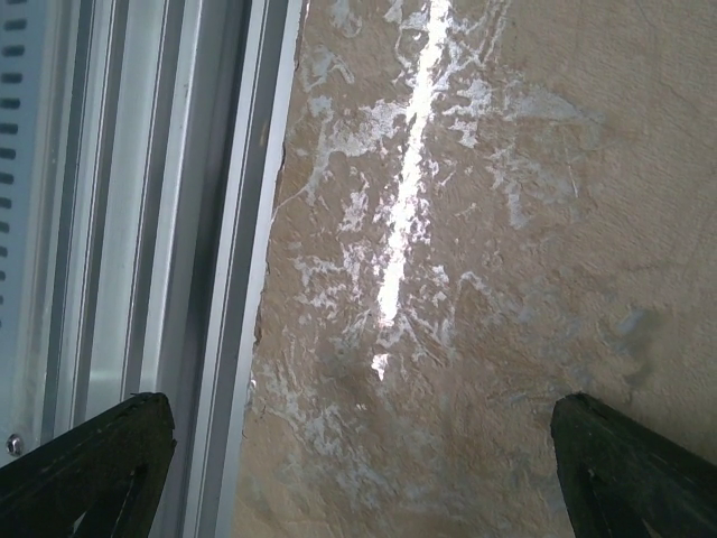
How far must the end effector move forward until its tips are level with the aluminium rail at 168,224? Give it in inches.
2.7in

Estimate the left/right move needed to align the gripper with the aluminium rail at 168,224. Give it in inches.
left 2.6in

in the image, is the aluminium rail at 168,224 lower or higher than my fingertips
higher

